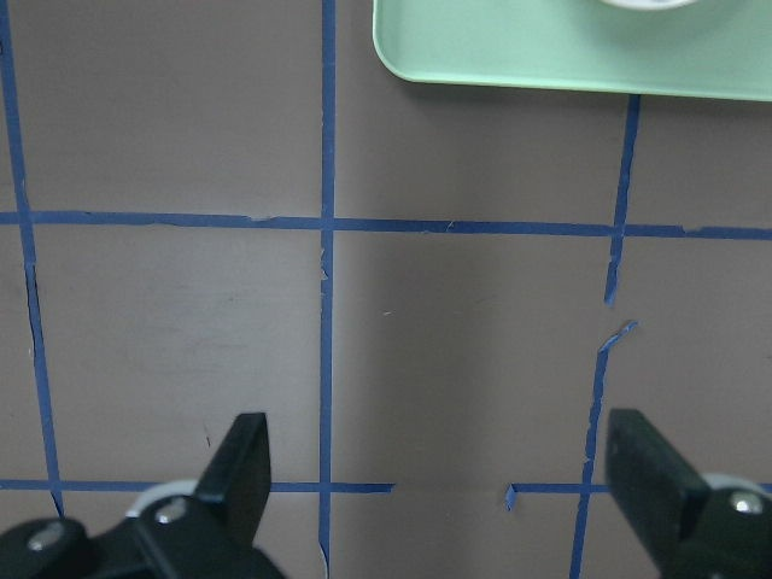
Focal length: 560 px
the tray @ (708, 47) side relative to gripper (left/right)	right
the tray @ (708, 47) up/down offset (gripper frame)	up by 0.16 m
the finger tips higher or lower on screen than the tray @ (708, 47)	lower
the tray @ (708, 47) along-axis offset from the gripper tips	0.32 m
